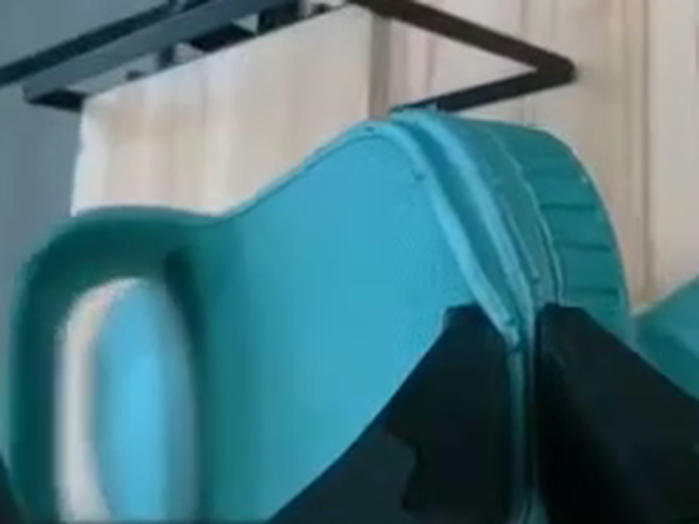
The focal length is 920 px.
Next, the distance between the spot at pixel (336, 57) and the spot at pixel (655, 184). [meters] 0.160 meters
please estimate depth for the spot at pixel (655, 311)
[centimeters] 36.8 centimeters
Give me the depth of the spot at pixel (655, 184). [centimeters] 40.3 centimeters
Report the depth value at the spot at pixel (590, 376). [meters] 0.084 meters
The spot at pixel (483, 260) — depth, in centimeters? 11.0 centimeters
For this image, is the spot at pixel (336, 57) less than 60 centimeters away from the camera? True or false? true
